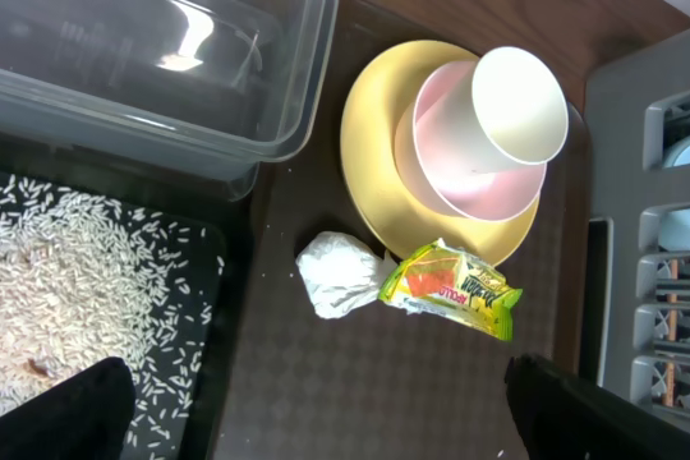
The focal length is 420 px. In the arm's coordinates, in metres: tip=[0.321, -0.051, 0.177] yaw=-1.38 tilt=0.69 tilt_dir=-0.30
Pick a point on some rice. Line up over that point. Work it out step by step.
Rice: at (46, 294)
Where the gripper would land: (209, 321)
Gap right in the image ≈ -0.091 m
Gap up in the image ≈ 0.015 m
Image right, in the arm's axes = (cos(yaw), sin(yaw)) = (cos(-1.38), sin(-1.38)) = (0.190, -0.982)
Image up, in the arm's axes = (-sin(yaw), cos(yaw)) = (0.982, 0.190)
Move = gap right × image right + gap up × image up = -0.091 × (0.190, -0.982) + 0.015 × (0.982, 0.190) = (-0.003, 0.092) m
Goal = tip + move = (0.321, -0.051) + (-0.003, 0.092) = (0.318, 0.041) m
Length of the move = √((-0.003)² + 0.092²) = 0.092 m
Lined up already (within 0.02 m)? 0.092 ≥ 0.02, so no
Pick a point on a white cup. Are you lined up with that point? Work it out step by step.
White cup: at (519, 104)
Where the gripper would land: (209, 321)
Gap right in the image ≈ 0.180 m
Gap up in the image ≈ 0.142 m
Image right, in the arm's axes = (cos(yaw), sin(yaw)) = (cos(-1.38), sin(-1.38)) = (0.190, -0.982)
Image up, in the arm's axes = (-sin(yaw), cos(yaw)) = (0.982, 0.190)
Move = gap right × image right + gap up × image up = 0.180 × (0.190, -0.982) + 0.142 × (0.982, 0.190) = (0.174, -0.150) m
Goal = tip + move = (0.321, -0.051) + (0.174, -0.150) = (0.495, -0.201) m
Length of the move = √(0.174² + (-0.150)²) = 0.230 m
Lined up (within 0.02 m)? 0.230 ≥ 0.02, so no
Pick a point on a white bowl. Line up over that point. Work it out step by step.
White bowl: at (467, 185)
Where the gripper would land: (209, 321)
Gap right in the image ≈ 0.182 m
Gap up in the image ≈ 0.099 m
Image right, in the arm's axes = (cos(yaw), sin(yaw)) = (cos(-1.38), sin(-1.38)) = (0.190, -0.982)
Image up, in the arm's axes = (-sin(yaw), cos(yaw)) = (0.982, 0.190)
Move = gap right × image right + gap up × image up = 0.182 × (0.190, -0.982) + 0.099 × (0.982, 0.190) = (0.132, -0.160) m
Goal = tip + move = (0.321, -0.051) + (0.132, -0.160) = (0.453, -0.211) m
Length of the move = √(0.132² + (-0.160)²) = 0.207 m
Lined up already (within 0.02 m)? 0.207 ≥ 0.02, so no
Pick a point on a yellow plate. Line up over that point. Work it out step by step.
Yellow plate: at (378, 192)
Where the gripper would land: (209, 321)
Gap right in the image ≈ 0.118 m
Gap up in the image ≈ 0.093 m
Image right, in the arm's axes = (cos(yaw), sin(yaw)) = (cos(-1.38), sin(-1.38)) = (0.190, -0.982)
Image up, in the arm's axes = (-sin(yaw), cos(yaw)) = (0.982, 0.190)
Move = gap right × image right + gap up × image up = 0.118 × (0.190, -0.982) + 0.093 × (0.982, 0.190) = (0.114, -0.098) m
Goal = tip + move = (0.321, -0.051) + (0.114, -0.098) = (0.435, -0.149) m
Length of the move = √(0.114² + (-0.098)²) = 0.150 m
Lined up already (within 0.02 m)? 0.150 ≥ 0.02, so no
